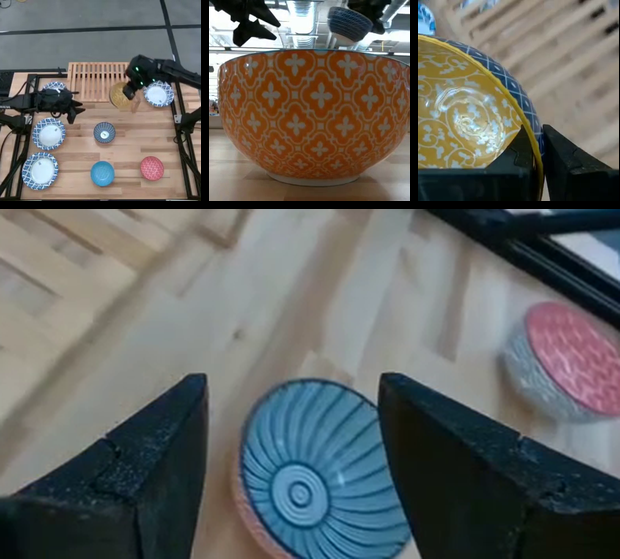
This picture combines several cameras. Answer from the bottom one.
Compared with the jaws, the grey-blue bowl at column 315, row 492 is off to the right.
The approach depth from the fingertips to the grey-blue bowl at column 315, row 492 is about 18.6 cm.
